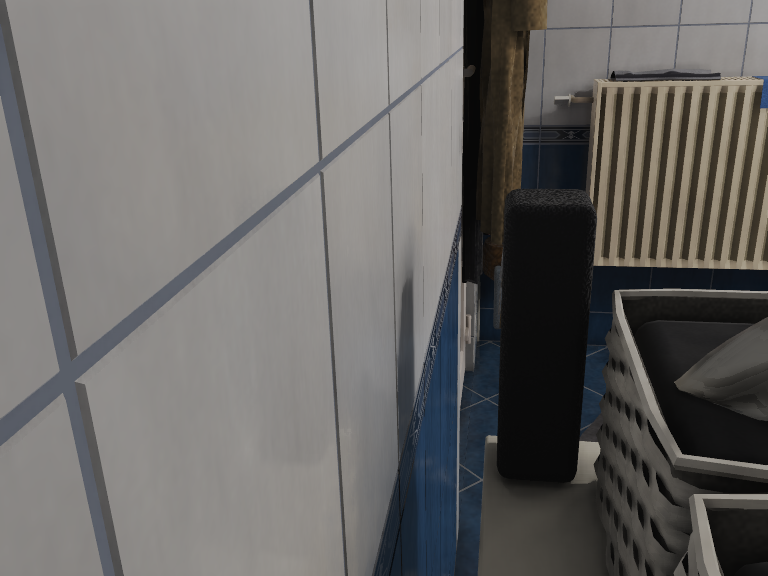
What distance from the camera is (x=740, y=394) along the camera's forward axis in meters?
0.45

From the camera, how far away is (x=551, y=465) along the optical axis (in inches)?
26.09

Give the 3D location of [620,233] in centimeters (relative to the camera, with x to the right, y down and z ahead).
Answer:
(76.4, -17.6, 231.1)

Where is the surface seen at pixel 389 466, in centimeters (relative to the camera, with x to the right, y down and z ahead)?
(0.4, 14.0, 56.0)

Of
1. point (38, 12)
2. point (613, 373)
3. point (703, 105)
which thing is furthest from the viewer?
point (703, 105)

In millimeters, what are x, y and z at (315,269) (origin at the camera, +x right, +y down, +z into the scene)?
(-30, -8, 318)

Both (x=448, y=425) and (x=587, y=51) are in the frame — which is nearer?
(x=448, y=425)

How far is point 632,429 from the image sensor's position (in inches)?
18.73

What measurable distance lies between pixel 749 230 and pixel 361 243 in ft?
7.09

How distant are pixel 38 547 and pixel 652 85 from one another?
7.425 feet

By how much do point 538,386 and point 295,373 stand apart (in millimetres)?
389

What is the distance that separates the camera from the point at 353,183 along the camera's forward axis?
39.3cm

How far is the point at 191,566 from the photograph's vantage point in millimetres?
196

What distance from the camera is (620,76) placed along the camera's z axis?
83.99 inches

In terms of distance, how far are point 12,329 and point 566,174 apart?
7.912ft

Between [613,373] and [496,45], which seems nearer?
[613,373]

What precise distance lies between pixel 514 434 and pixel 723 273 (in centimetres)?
206.9

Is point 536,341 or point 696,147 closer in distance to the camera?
point 536,341

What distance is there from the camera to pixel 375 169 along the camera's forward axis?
0.46 m

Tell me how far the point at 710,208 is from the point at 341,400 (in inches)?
84.23

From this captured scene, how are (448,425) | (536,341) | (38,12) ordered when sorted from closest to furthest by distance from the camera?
(38,12) → (536,341) → (448,425)

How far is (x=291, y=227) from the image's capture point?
0.918ft

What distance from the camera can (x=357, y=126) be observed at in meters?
0.40
